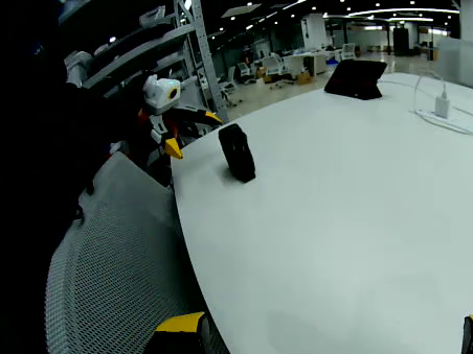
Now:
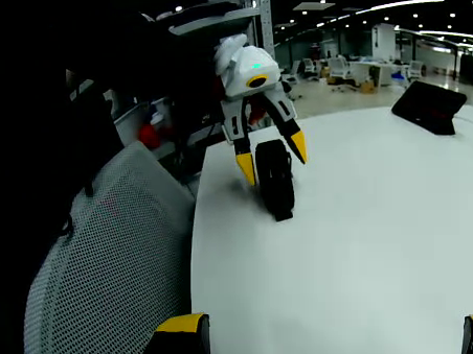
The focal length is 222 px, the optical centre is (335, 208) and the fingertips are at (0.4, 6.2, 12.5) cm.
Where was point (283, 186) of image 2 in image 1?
[243, 156]
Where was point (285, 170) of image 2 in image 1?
[244, 144]
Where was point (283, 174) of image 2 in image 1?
[243, 147]
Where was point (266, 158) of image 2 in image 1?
[227, 136]
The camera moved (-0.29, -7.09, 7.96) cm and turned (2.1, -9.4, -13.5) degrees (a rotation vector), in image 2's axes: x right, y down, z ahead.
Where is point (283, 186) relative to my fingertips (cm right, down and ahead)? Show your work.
Same point in image 1: (243, 156)
Lens distortion: too large to triangulate
Depth by eye ≈ 28.7 cm
Right of the camera ≈ -6.9 cm
Down from the camera ≈ -3.0 cm
From the fingertips = (right, down, depth) - fingertips = (-6.9, -3.0, 28.7) - (0.4, 6.2, 12.5) = (-7.3, -9.2, 16.2) cm
Would closing now pinch that exact spot? no
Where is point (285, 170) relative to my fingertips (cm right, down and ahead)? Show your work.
Same point in image 1: (244, 144)
Lens distortion: too large to triangulate
Depth by eye ≈ 28.8 cm
Right of the camera ≈ -6.7 cm
Down from the camera ≈ -5.1 cm
From the fingertips = (right, down, depth) - fingertips = (-6.7, -5.1, 28.8) - (0.4, 6.2, 12.5) = (-7.1, -11.3, 16.3) cm
Would closing now pinch that exact spot? no
